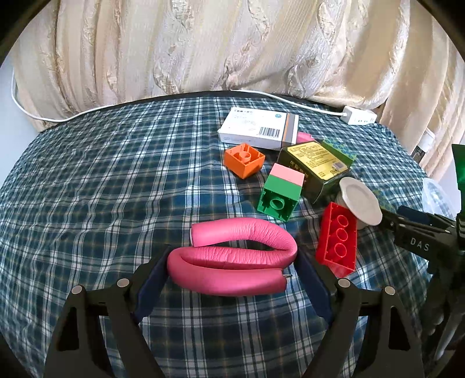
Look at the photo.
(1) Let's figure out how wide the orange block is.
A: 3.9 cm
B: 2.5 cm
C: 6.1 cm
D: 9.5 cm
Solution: A
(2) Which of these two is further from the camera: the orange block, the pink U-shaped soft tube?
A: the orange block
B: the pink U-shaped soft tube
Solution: A
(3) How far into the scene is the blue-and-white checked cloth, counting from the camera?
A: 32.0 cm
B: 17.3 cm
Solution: B
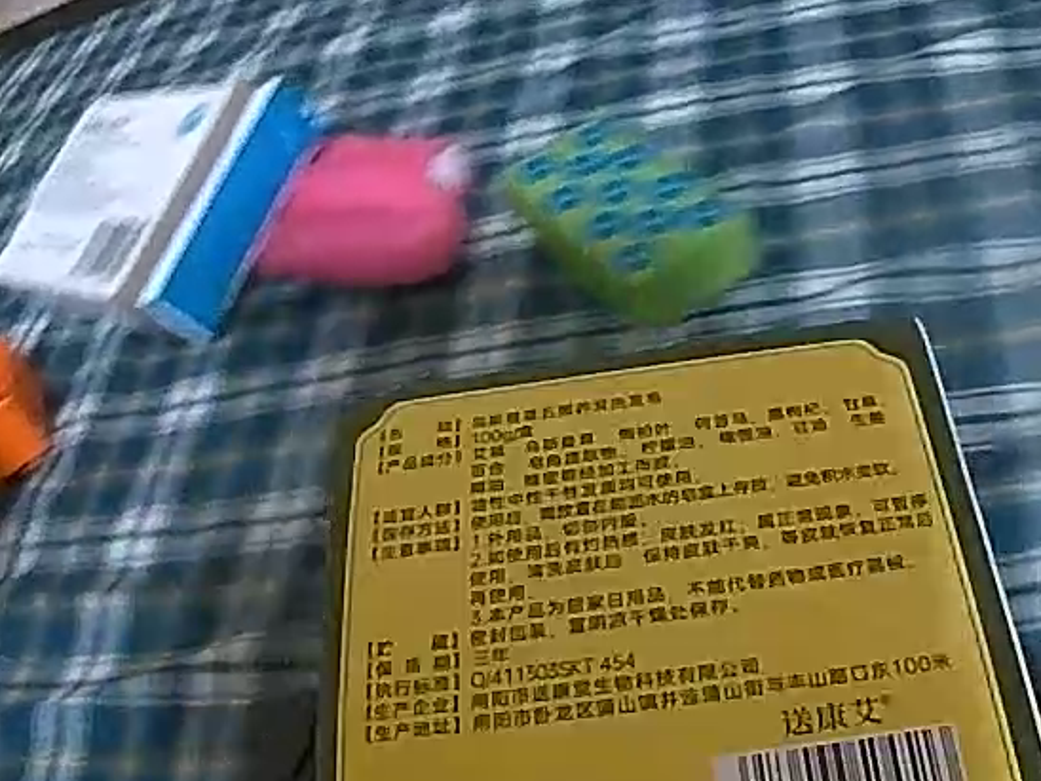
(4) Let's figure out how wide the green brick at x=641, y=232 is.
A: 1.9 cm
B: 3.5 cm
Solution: B
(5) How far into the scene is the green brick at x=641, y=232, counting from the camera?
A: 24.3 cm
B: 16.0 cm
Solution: A
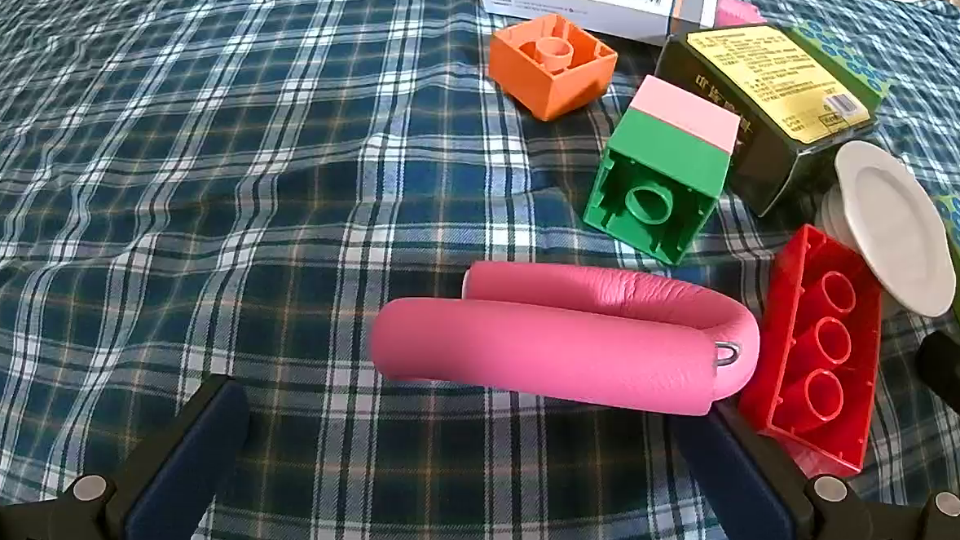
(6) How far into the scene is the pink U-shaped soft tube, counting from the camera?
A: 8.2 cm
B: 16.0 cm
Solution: A
